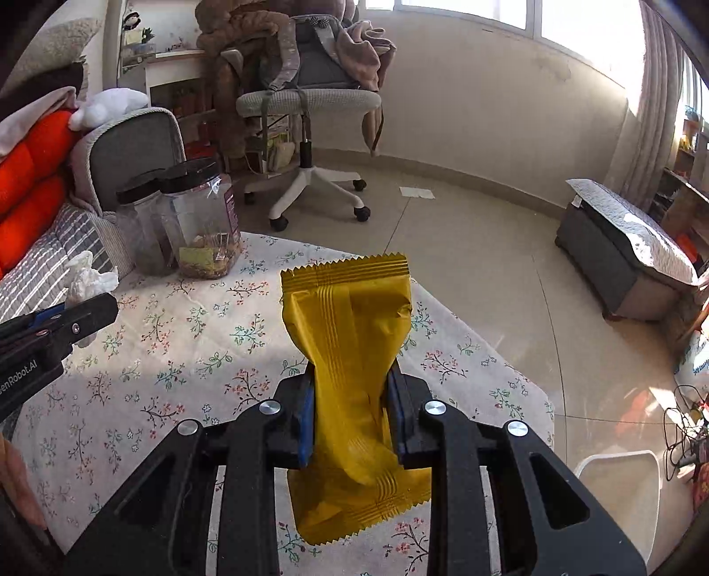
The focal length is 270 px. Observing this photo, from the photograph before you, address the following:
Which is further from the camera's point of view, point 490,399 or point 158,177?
point 158,177

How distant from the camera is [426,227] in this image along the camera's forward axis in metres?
1.052

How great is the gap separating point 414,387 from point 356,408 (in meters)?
0.025

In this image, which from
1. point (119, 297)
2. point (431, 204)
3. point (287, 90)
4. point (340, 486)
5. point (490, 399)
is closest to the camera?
point (340, 486)

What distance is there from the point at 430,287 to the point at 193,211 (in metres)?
0.655

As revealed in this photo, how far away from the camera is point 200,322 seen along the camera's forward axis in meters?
0.303

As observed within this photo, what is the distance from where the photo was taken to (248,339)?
0.292 m

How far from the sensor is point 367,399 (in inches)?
3.99

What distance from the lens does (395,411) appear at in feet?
0.265

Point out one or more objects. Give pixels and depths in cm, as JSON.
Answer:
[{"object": "yellow snack wrapper", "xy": [349, 319], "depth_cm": 11.5}]

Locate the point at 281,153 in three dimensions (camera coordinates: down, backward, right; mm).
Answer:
(-813, -1445, -435)

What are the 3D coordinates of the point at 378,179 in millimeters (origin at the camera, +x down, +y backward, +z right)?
(-603, -1414, 129)

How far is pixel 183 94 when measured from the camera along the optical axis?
0.894 meters

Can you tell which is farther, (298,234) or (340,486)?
(298,234)

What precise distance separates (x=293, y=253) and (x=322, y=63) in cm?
76.9

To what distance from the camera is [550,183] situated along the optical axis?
124.3 centimetres

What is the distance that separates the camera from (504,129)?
1175 millimetres

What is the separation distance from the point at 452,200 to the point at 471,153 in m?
0.386
